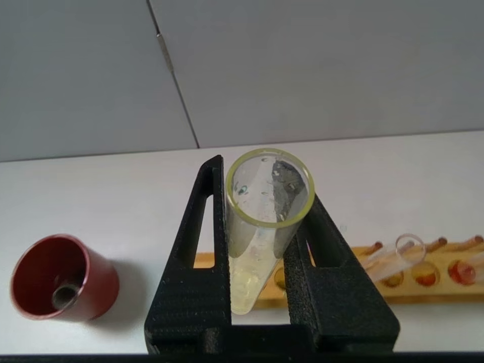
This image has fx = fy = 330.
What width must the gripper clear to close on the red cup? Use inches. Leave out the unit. 4.2
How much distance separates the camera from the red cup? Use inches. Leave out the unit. 15.4
